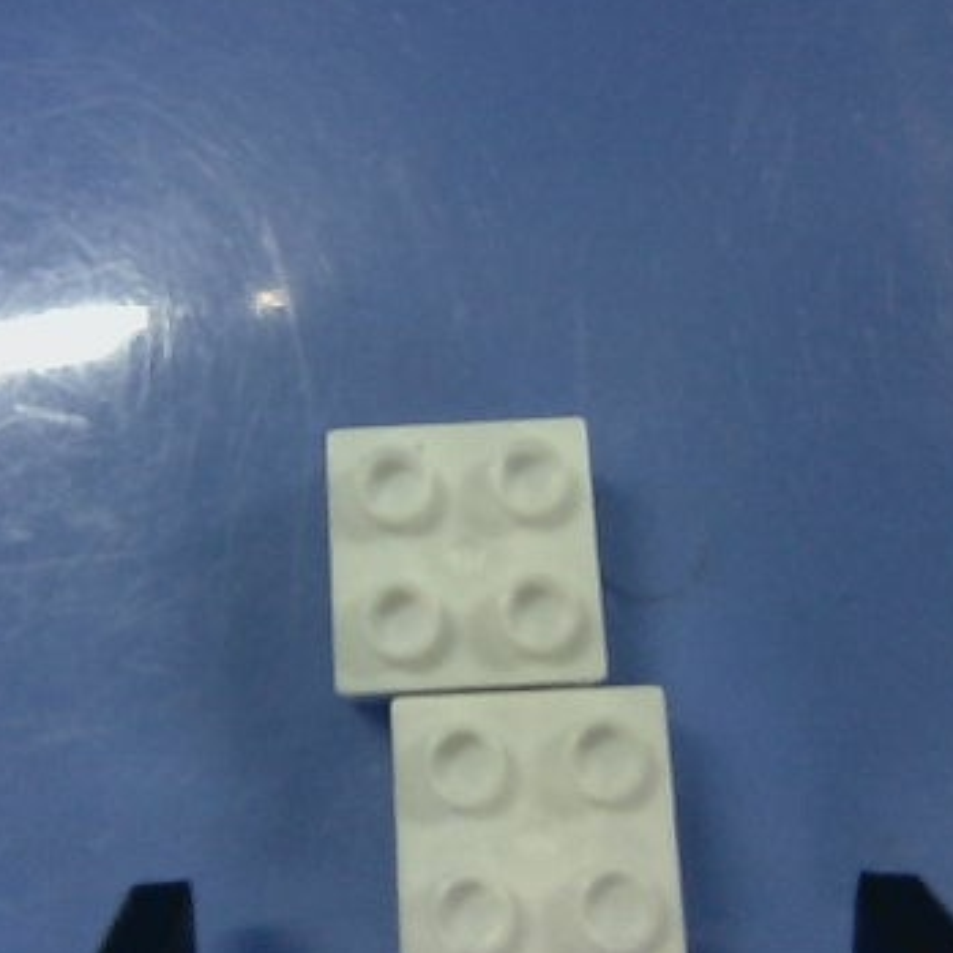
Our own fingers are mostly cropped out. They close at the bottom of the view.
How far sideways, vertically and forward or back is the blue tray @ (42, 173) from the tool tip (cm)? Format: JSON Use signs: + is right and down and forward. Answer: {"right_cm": -6.7, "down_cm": -9.9, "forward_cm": 3.0}
